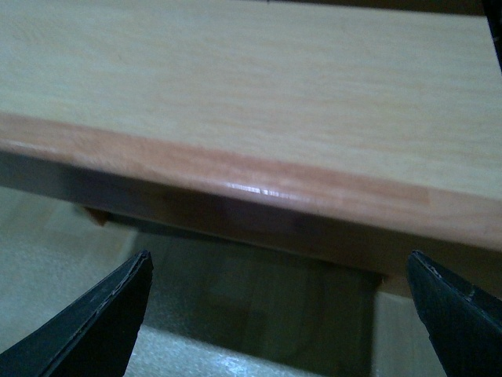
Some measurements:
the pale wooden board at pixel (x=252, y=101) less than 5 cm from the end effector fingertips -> nope
